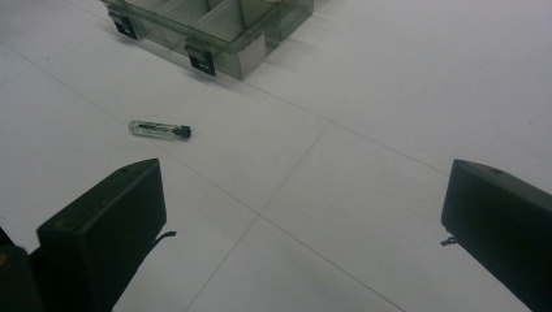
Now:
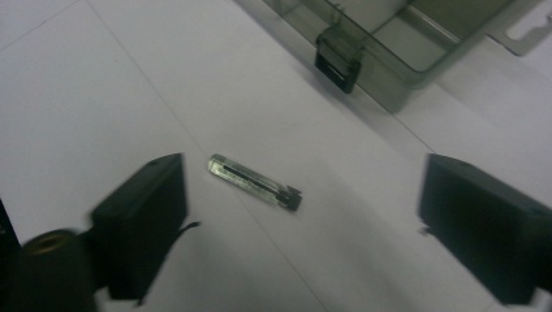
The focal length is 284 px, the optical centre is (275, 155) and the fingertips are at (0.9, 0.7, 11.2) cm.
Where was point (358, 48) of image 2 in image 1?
[204, 43]
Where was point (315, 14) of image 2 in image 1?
[181, 35]
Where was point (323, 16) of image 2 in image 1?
[184, 33]
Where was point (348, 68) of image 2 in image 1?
[203, 56]
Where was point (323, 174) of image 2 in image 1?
[203, 117]
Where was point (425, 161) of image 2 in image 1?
[261, 98]
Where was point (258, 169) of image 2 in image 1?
[161, 122]
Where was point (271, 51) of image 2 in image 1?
[166, 67]
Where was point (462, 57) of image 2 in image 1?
[276, 48]
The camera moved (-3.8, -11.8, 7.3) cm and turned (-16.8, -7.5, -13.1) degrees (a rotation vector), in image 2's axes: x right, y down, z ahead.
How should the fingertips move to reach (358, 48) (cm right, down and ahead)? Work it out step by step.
Match in image 1: (204, 43)
Lens distortion: small
With the camera's turn undone = (204, 43) rotated by (16.8, 7.5, 13.1) degrees = (275, -77)
Shift in y = -77 - 48 = -125 px
Pixels from centre = -77 - 155 = -232 px
Depth = (focal length * move down - pixels from centre * move ahead) / shift = (284 * (-11.8) - (-232) * 7.3) / (-125) = (-3351.2 - (-1693.6)) / (-125) = -1657.6 / (-125) = 13.3 cm
Right of the camera = (x - centre x) * depth / focal length = (358 - 275) * 13.3 / 284 = 3.9 cm
Down from the camera = (y - centre y) * depth / focal length = (48 - 155) * 13.3 / 284 = -5.0 cm
Offset = (right, down, depth) - fingertips = (3.9, -5.0, 13.3) - (0.9, 0.7, 11.2) = (3.0, -5.7, 2.1) cm
Would closing now pinch that exact spot? no
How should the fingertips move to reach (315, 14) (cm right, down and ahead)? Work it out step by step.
Match in image 1: (181, 35)
Lens distortion: small
With the camera's turn undone = (181, 35) rotated by (16.8, 7.5, 13.1) degrees = (251, -93)
Shift in y = -93 - 14 = -107 px
Pixels from centre = -93 - 155 = -248 px
Depth = (focal length * move down - pixels from centre * move ahead) / shift = (284 * (-11.8) - (-248) * 7.3) / (-107) = (-3351.2 - (-1810.4)) / (-107) = -1540.8 / (-107) = 14.4 cm
Right of the camera = (x - centre x) * depth / focal length = (315 - 275) * 14.4 / 284 = 2.0 cm
Down from the camera = (y - centre y) * depth / focal length = (14 - 155) * 14.4 / 284 = -7.1 cm
Offset = (right, down, depth) - fingertips = (2.0, -7.1, 14.4) - (0.9, 0.7, 11.2) = (1.1, -7.8, 3.2) cm
Would closing now pinch that exact spot? no
